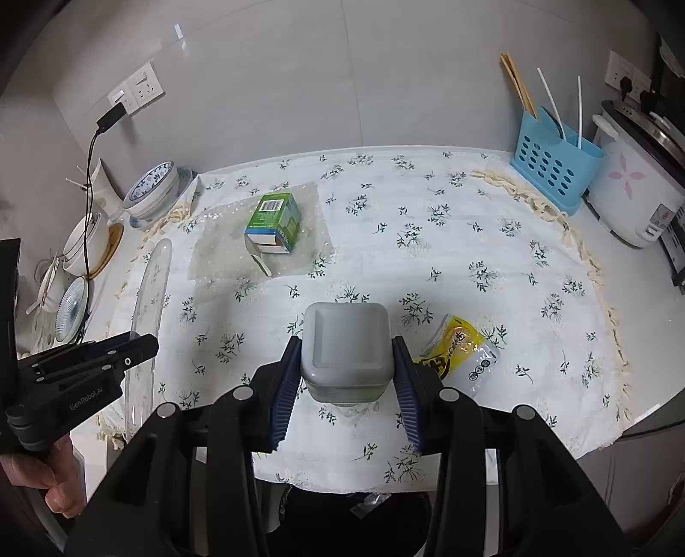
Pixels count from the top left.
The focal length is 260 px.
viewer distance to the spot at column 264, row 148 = 49 cm
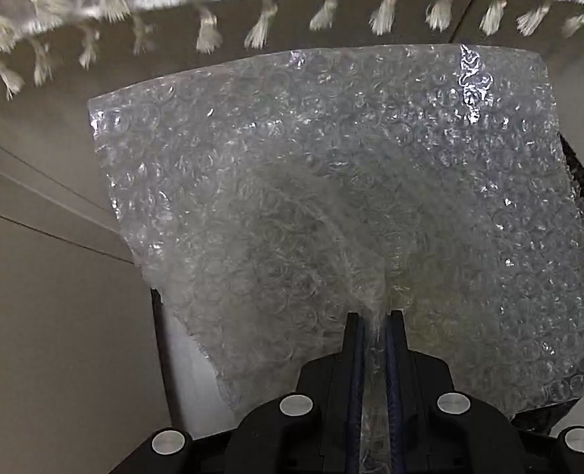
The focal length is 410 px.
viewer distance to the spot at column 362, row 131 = 15 cm
